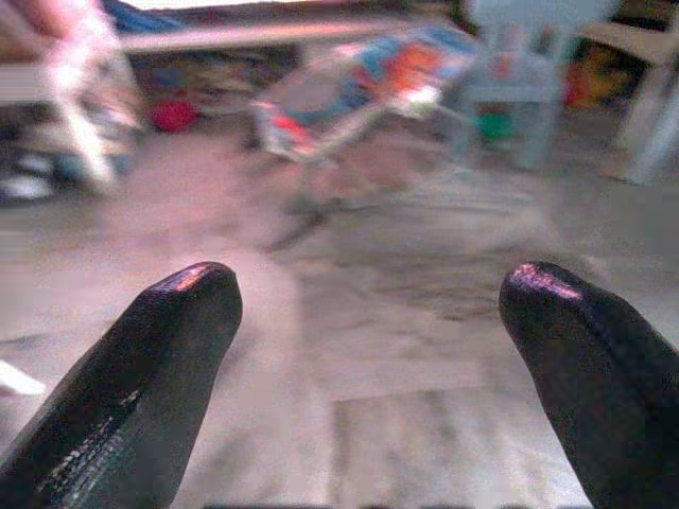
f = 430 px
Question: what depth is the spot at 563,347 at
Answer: 78 millimetres

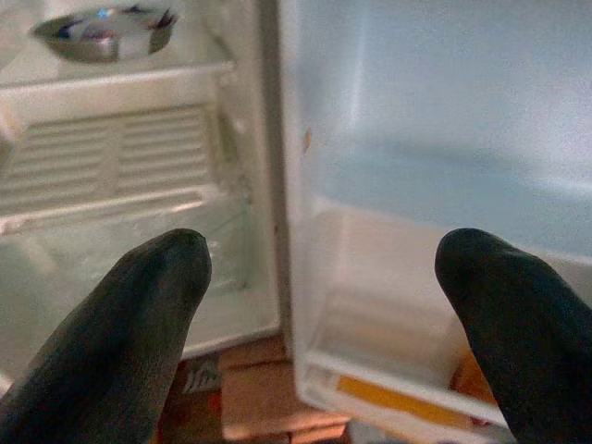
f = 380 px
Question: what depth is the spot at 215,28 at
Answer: 455 millimetres

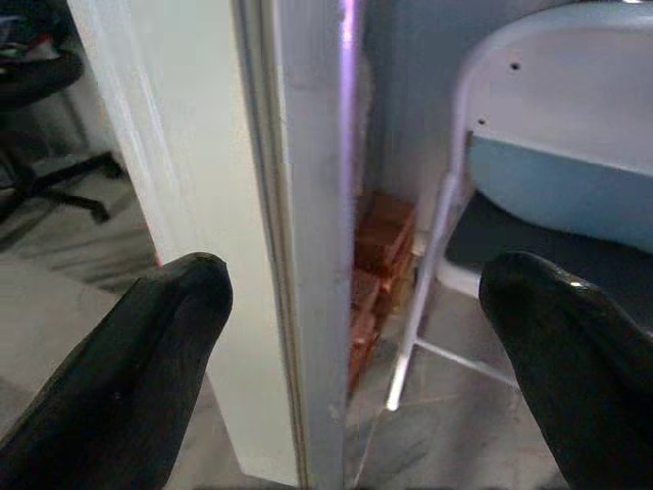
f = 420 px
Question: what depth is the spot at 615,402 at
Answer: 62 millimetres

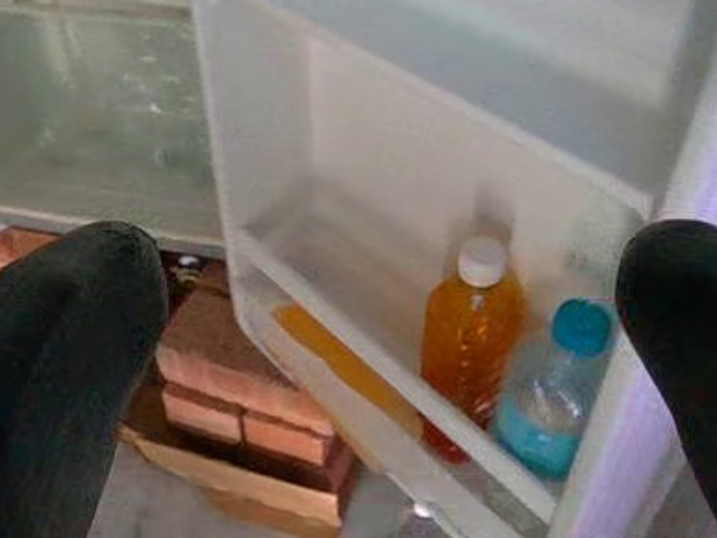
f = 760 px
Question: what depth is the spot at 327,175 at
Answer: 623 millimetres

